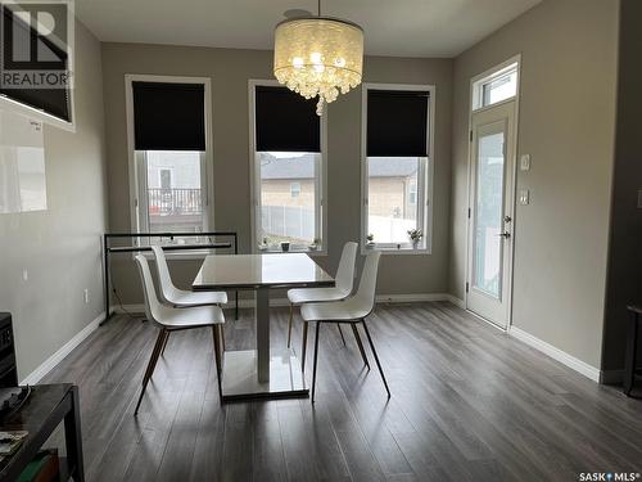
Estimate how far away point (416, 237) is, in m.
5.332
